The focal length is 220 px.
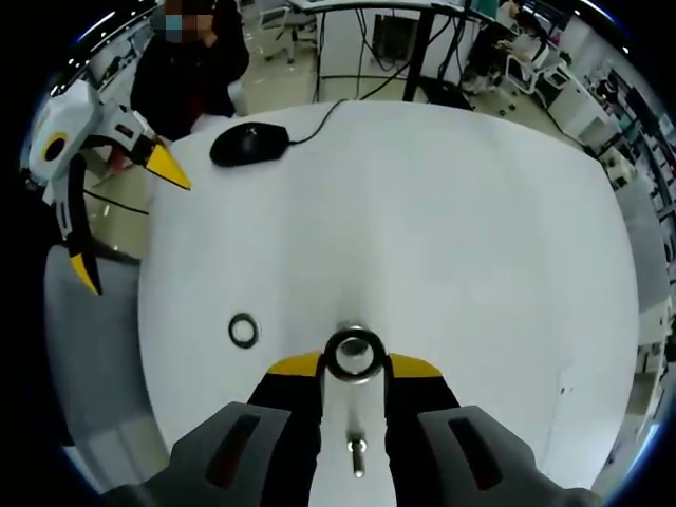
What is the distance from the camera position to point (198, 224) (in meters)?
0.224

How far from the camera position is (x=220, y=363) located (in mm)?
185

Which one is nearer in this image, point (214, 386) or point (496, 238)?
point (214, 386)

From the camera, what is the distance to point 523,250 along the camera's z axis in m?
0.218

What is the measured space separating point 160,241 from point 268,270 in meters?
0.172

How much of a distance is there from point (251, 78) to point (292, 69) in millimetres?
370

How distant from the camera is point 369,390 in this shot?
7.14 inches

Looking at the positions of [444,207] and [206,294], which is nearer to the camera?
[206,294]

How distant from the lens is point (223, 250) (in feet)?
0.707

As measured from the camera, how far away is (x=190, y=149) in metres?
0.258

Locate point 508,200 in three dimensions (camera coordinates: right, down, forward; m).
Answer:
(0.218, -0.077, 0.236)

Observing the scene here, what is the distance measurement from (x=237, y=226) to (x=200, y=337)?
0.128m

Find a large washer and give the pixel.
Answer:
[354, 354]

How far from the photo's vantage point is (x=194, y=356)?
0.607 ft

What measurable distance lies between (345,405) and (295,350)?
0.235 feet

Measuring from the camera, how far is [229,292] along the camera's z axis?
0.204 meters

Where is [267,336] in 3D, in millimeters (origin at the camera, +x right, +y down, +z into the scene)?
(-73, 75, 194)

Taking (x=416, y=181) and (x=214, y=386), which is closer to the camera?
(x=214, y=386)
